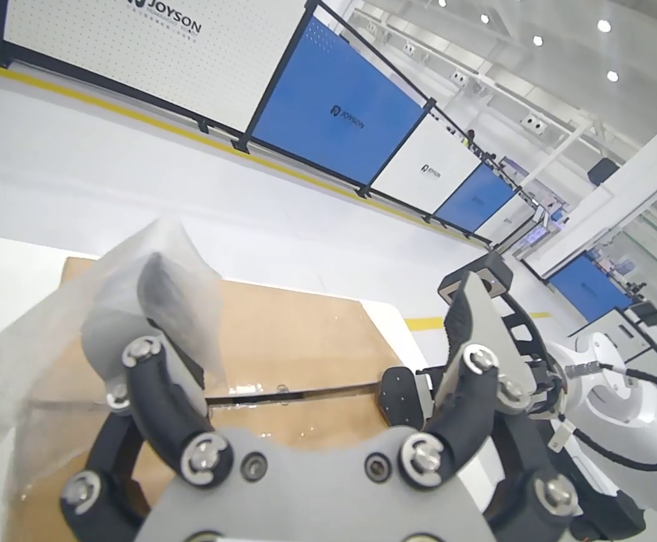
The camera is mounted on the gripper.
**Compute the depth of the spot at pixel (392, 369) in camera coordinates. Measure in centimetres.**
29.6

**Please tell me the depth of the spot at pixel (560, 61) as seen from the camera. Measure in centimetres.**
469.2

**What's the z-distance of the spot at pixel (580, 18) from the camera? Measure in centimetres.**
384.7

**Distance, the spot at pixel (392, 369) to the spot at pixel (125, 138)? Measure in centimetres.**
196.9

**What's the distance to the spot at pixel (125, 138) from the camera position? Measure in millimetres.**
1576

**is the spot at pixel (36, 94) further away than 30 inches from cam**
yes

